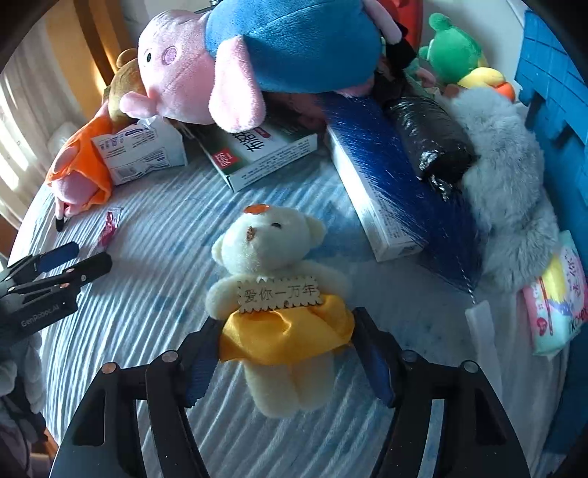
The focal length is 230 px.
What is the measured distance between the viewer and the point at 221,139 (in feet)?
0.627

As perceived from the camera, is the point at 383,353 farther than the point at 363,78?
No

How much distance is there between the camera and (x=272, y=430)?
0.094 meters

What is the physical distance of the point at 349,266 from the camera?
0.135 m

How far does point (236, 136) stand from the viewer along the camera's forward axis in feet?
0.622

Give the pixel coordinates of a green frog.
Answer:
[451, 47]

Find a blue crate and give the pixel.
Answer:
[555,110]

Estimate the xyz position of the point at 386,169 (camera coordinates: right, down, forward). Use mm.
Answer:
(60, -50, 125)

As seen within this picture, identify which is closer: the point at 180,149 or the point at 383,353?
the point at 383,353

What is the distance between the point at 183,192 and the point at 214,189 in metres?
0.032

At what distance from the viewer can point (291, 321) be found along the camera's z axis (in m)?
0.091

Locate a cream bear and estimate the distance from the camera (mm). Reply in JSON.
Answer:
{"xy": [275, 294], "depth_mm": 103}

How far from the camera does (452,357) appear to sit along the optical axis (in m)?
0.098

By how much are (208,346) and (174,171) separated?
186 millimetres

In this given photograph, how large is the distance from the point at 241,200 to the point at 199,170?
0.066 metres

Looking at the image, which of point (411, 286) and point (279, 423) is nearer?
point (279, 423)

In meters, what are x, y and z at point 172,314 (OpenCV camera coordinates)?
(-0.077, 0.042, 0.131)

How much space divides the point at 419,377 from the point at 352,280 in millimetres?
74

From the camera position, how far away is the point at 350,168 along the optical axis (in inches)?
5.90

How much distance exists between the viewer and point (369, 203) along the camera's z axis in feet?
0.437
